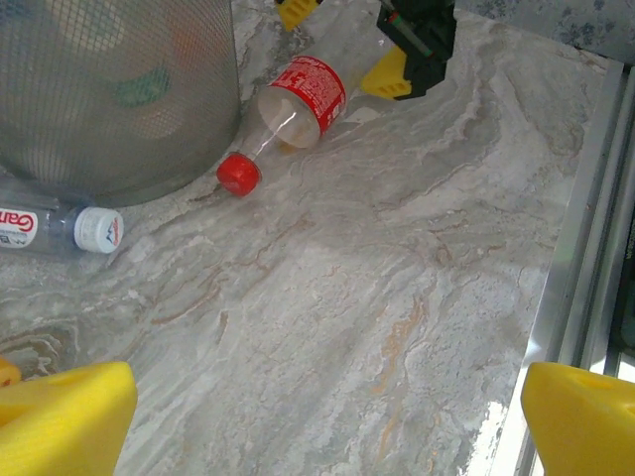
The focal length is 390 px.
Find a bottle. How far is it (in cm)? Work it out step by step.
Pixel: (294, 109)
Edges: (278, 77), (327, 128)
Size in the image = √((327 - 278)² + (128 - 77)²) = 71 px
Actual size ≈ 5.6 cm
Distance = focal length · actual size / size in the image = 390 · 5.6 / 71 = 30.8 cm
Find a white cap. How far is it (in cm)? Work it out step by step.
Pixel: (97, 225)
Edges: (96, 252), (101, 208)
Size in the image = √((101 - 96)² + (252 - 208)²) = 44 px
Actual size ≈ 3.1 cm
Distance = focal length · actual size / size in the image = 390 · 3.1 / 44 = 27.5 cm
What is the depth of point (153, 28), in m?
0.22
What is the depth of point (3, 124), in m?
0.24
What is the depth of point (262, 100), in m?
0.32
